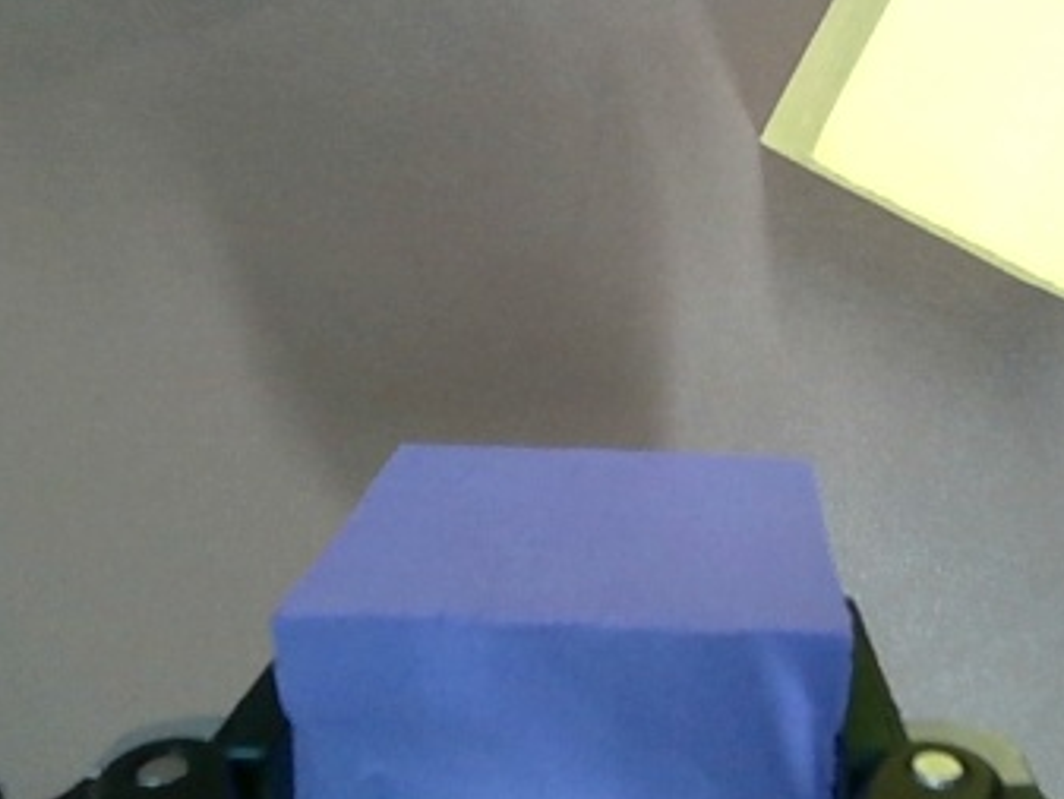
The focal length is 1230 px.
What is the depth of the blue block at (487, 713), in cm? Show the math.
Physical span ≈ 5.7 cm
Endpoints: (288, 713), (841, 713)
Span in the image = 841 − 288 = 553 px
Depth = focal length × physical span / span in the image = 1230 × 5.7 / 553 = 12.7 cm
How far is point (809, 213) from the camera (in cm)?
23.7
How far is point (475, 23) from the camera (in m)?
0.230
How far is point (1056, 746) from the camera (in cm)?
25.3
